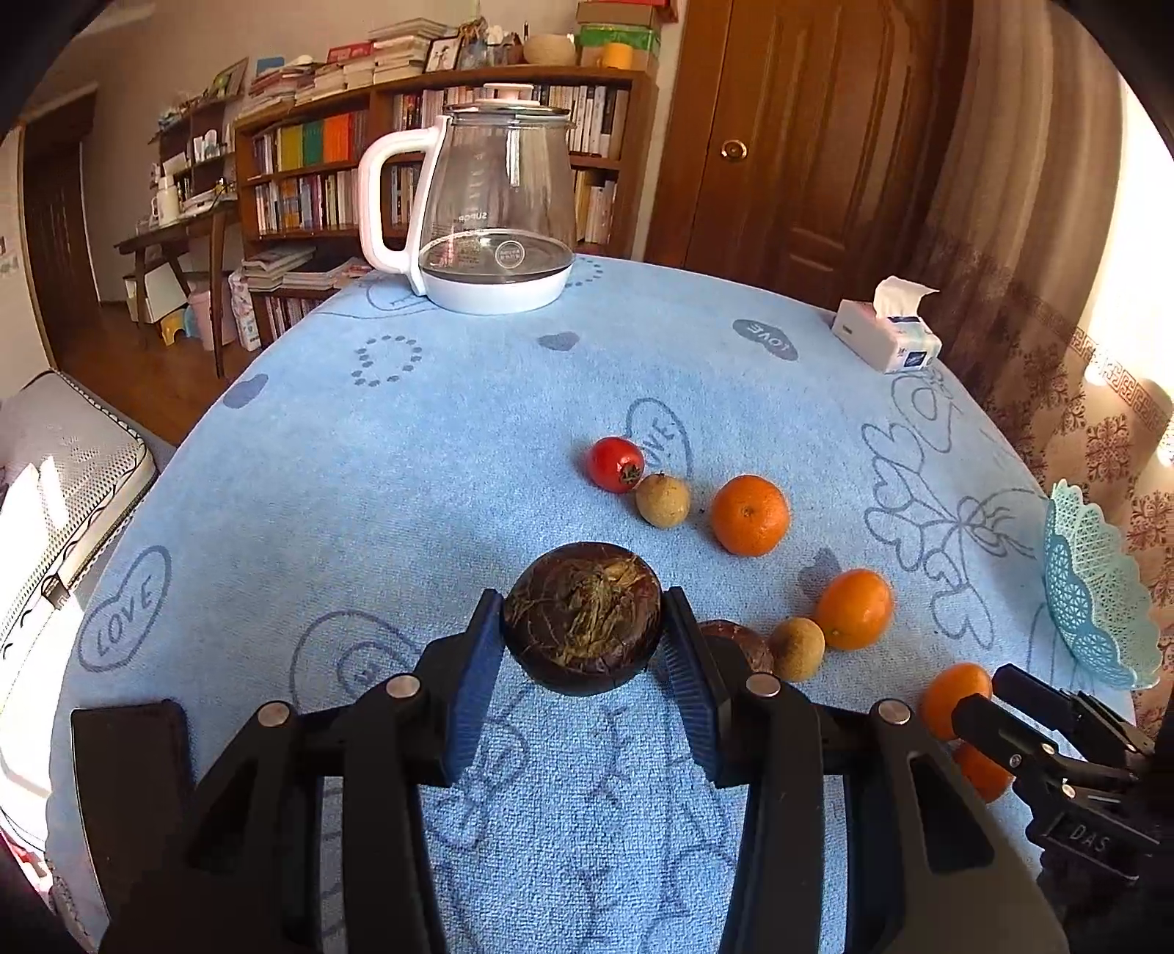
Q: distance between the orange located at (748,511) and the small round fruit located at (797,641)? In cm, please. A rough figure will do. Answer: It comes to 7 cm.
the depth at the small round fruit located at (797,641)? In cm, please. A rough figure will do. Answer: 16 cm.
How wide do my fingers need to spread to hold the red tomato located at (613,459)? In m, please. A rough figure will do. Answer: I'd put it at 0.03 m.
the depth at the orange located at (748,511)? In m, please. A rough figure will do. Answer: Looks like 0.20 m.
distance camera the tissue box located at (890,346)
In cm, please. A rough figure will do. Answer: 39 cm, roughly.
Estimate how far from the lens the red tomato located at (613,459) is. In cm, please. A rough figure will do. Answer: Looks like 23 cm.
